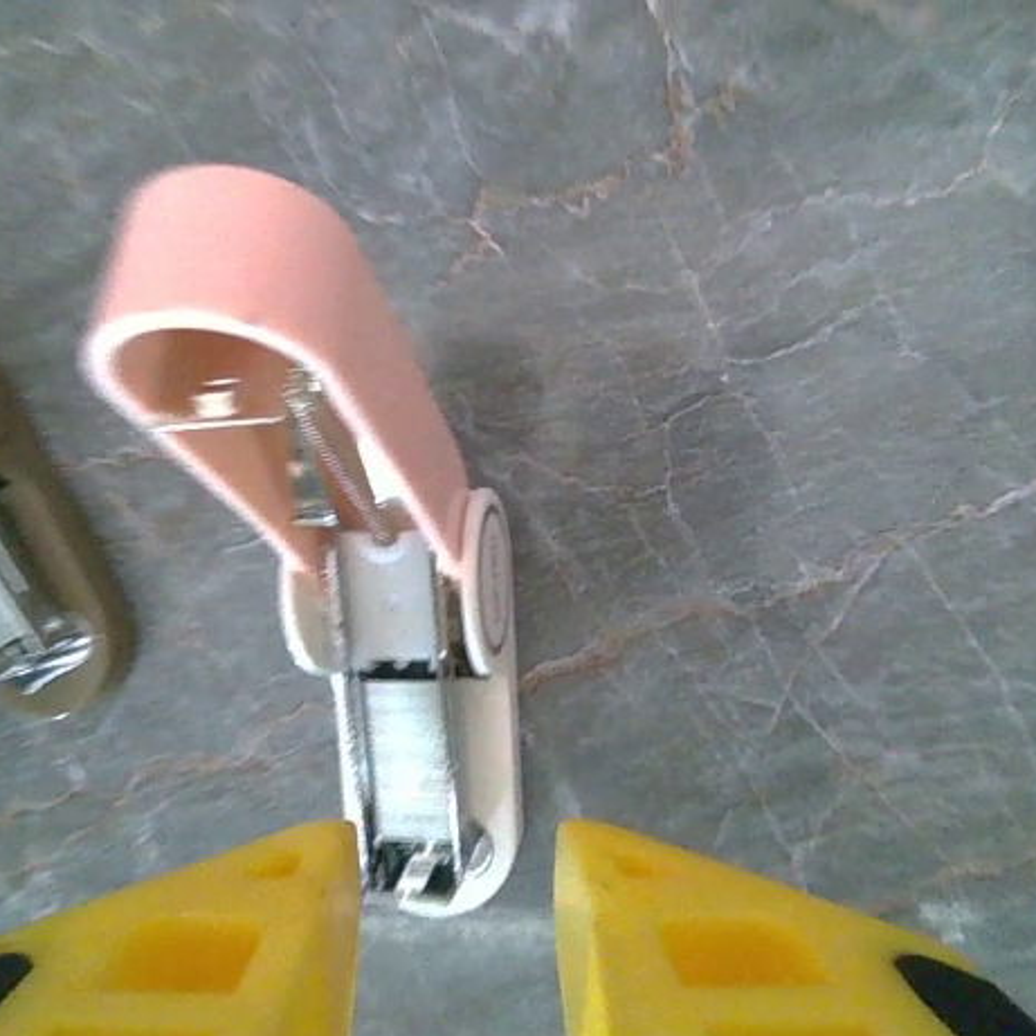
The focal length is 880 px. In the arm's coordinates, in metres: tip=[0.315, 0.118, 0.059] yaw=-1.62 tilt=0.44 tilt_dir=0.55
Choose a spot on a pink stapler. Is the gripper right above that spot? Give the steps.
Pink stapler: at (279, 394)
Where the gripper would land: (528, 740)
Gap right in the image ≈ -0.016 m
Gap up in the image ≈ 0.048 m
Image right, in the arm's axes = (cos(yaw), sin(yaw)) = (cos(-1.62), sin(-1.62)) = (-0.049, -0.999)
Image up, in the arm's axes = (-sin(yaw), cos(yaw)) = (0.999, -0.049)
Move = gap right · image right + gap up · image up = -0.016 · (-0.049, -0.999) + 0.048 · (0.999, -0.049) = (0.049, 0.014) m
Target = tip + move = (0.315, 0.118) + (0.049, 0.014) = (0.364, 0.132) m
Length of the move = √(0.049² + 0.014²) = 0.051 m
Lined up (within 0.02 m)? 0.051 ≥ 0.02, so no
